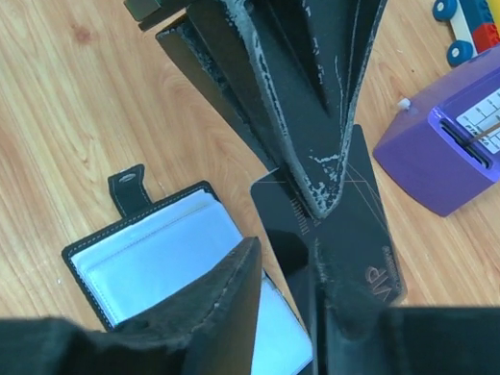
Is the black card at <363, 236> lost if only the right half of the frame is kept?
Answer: No
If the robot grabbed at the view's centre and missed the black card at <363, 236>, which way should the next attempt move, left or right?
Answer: Right
